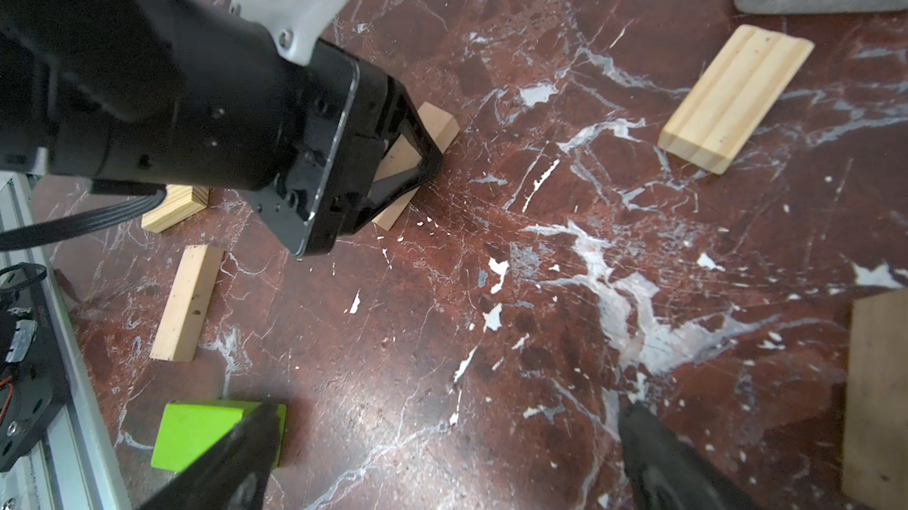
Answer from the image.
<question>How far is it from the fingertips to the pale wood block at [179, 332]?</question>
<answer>approx 22.6 cm</answer>
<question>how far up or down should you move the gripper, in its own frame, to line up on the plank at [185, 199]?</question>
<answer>2.3 cm down</answer>
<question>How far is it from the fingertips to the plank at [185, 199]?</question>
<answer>approx 29.1 cm</answer>
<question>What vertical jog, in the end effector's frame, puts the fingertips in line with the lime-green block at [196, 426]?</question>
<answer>8.3 cm down</answer>
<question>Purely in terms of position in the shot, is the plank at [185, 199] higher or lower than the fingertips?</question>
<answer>higher</answer>
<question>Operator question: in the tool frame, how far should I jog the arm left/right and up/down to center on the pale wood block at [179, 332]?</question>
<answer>17.7 cm left, 7.8 cm down</answer>
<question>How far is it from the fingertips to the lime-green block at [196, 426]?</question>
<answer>approx 16.3 cm</answer>
